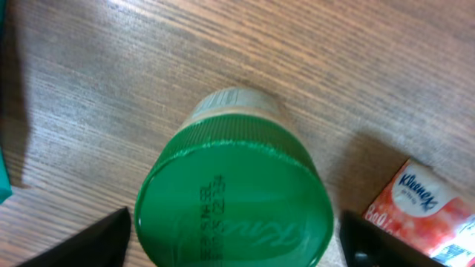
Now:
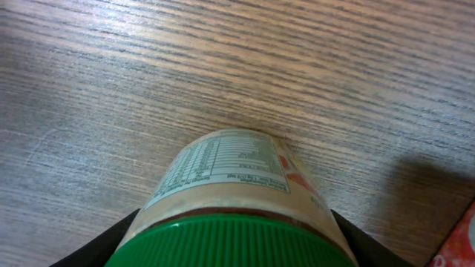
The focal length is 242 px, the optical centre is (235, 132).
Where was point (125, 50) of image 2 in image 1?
[173, 19]
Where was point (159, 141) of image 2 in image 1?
[187, 93]
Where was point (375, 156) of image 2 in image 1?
[341, 127]
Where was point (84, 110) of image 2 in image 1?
[131, 60]
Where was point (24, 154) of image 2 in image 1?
[73, 89]
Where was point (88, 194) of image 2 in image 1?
[120, 129]
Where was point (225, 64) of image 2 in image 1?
[247, 42]
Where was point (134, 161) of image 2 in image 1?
[163, 106]
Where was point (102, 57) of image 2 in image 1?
[155, 21]
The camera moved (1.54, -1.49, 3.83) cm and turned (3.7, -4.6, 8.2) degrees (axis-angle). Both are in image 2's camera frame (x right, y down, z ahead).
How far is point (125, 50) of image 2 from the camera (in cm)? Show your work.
Match in image 1: (173, 19)
Lens distortion: small
Without the rotation = (173, 19) rotated by (-3.7, 4.6, -8.2) degrees = (181, 47)
Shift in x = 181 − 125 = 56 px
Pixels from centre = 181 − 235 = -54 px
Depth = (focal length × move right − pixels from centre × move ahead) ÷ shift = (242 × 1.54 − (-54) × 3.83) ÷ 56 = (372.68 − (-206.82)) ÷ 56 = 579.5 ÷ 56 = 10.3 cm
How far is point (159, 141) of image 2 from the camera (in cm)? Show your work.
Match in image 1: (187, 93)
Lens distortion: small
Without the rotation = (187, 93) rotated by (-3.7, 4.6, -8.2) degrees = (203, 115)
Shift in x = 203 − 159 = 44 px
Pixels from centre = 203 − 235 = -32 px
Depth = (focal length × move right − pixels from centre × move ahead) ÷ shift = (242 × 1.54 − (-32) × 3.83) ÷ 44 = (372.68 − (-122.56)) ÷ 44 = 495.24 ÷ 44 = 11.3 cm
